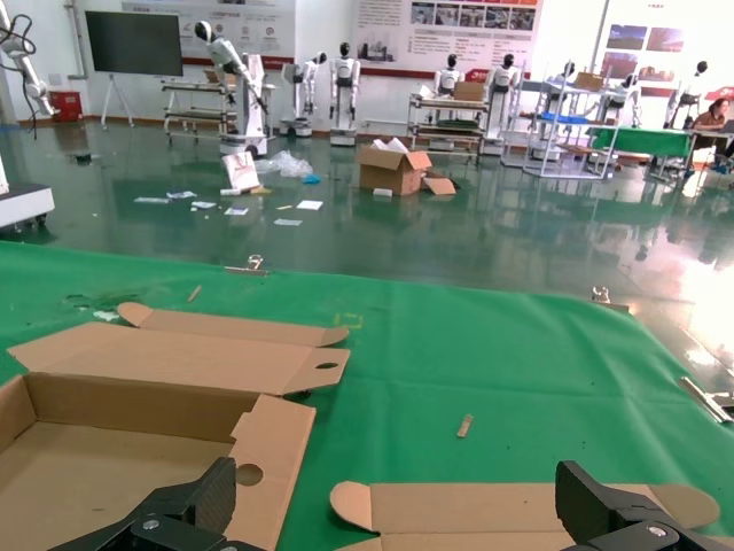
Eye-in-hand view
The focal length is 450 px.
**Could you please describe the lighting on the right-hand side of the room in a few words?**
Very bright, with glare on the floor

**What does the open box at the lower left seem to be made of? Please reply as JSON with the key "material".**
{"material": "cardboard"}

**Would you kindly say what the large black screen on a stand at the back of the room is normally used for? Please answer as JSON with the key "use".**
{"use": "displaying presentations, videos or other visual information"}

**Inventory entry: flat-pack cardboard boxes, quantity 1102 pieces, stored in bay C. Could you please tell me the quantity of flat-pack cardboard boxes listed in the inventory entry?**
The entry lists 1102 pieces.

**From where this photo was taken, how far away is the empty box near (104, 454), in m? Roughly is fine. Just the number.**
0.4

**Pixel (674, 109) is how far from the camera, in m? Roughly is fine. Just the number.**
5.0

